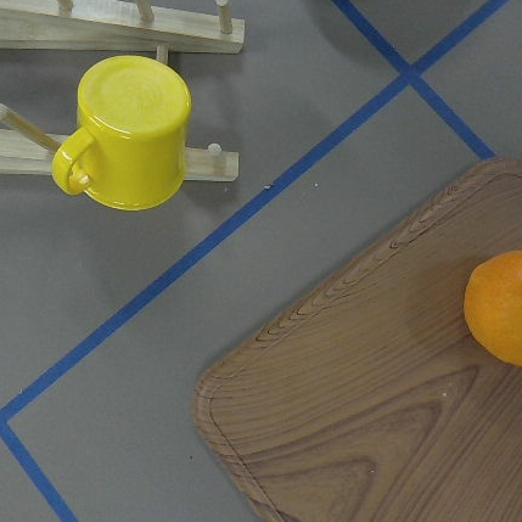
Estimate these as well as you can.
<question>Which side of the yellow cup is the tray at pixel <361, 409> on in the image, left or right?
a) right
b) left</question>
<answer>a)</answer>
<question>Hey, quick question: would the yellow cup be too wide for the gripper if the fingers open to 5.1 cm?
a) Yes
b) No</question>
<answer>a)</answer>
<question>On screen, must the yellow cup move down or up to reach the tray at pixel <361, 409>?
a) up
b) down</question>
<answer>b)</answer>
